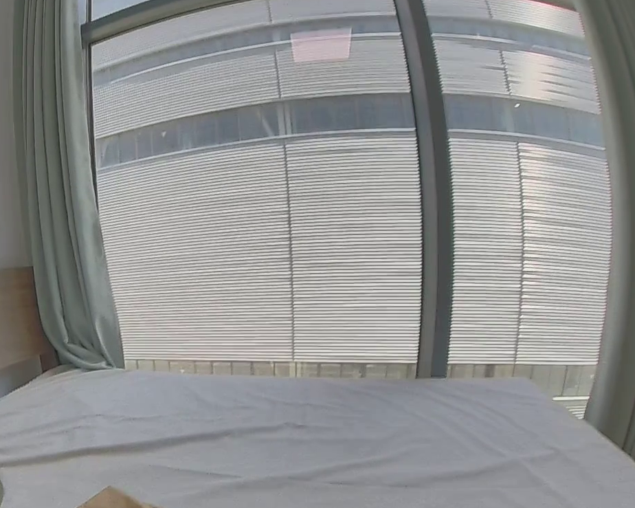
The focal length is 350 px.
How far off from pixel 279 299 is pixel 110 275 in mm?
751

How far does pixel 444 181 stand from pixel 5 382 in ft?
5.942

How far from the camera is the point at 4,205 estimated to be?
1.143 meters

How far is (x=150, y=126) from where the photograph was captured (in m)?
1.425

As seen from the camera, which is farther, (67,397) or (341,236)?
(341,236)

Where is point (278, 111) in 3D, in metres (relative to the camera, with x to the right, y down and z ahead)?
(-0.131, -0.576, 1.454)

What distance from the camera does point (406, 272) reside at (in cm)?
146.2

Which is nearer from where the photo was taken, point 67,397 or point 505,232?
point 67,397

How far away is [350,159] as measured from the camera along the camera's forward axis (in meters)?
1.463

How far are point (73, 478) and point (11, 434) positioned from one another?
1.120 feet

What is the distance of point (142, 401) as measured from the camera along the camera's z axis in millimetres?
952

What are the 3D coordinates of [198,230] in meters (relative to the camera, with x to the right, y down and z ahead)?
(-0.475, -0.108, 1.422)

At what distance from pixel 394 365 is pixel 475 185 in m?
0.755

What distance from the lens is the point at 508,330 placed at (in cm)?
136.1

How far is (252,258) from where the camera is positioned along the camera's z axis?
143.4 centimetres

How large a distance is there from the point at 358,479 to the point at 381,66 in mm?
1472

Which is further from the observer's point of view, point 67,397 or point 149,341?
point 149,341

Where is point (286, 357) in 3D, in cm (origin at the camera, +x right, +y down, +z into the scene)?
(-11.7, 41.8, 142.9)

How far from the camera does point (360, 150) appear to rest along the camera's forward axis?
4.806 ft

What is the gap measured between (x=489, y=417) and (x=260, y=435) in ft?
2.119

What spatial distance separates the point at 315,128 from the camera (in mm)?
1459
